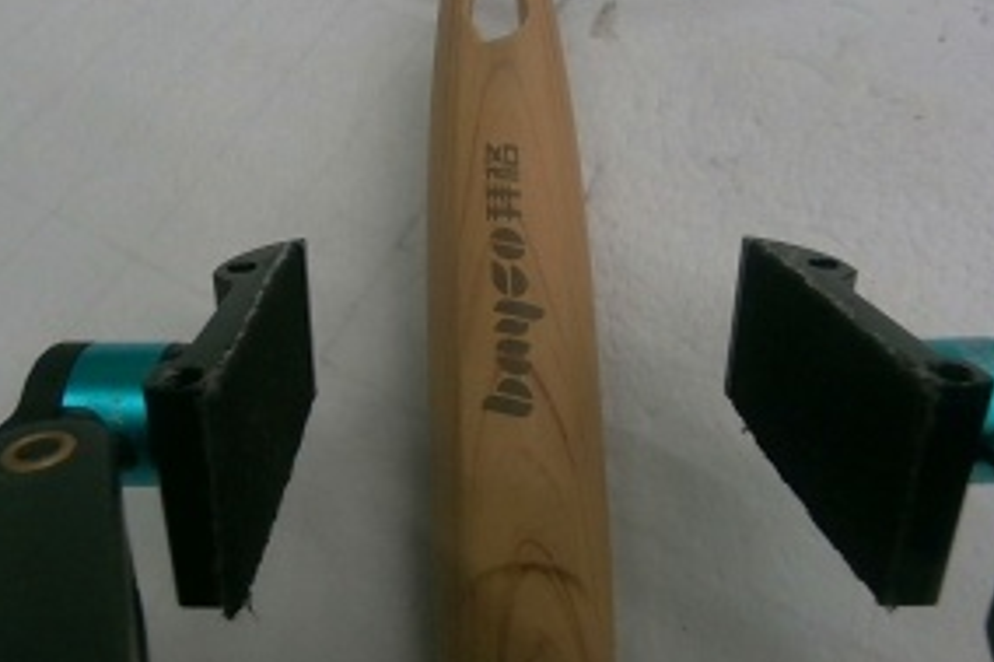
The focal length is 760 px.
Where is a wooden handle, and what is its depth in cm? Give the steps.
Position in the image: (512, 355)
Opposite edges: (433, 308), (590, 300)
Size in pixels = sqrt((590 - 433)^2 + (308 - 300)^2) = 157 px
Physical size: about 2.1 cm
Distance from the camera = focal length * physical size / size in pixels = 760 * 2.1 / 157 = 10.2 cm
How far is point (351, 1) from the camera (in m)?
0.159
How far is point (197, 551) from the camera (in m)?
0.066
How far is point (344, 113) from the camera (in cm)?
14.5
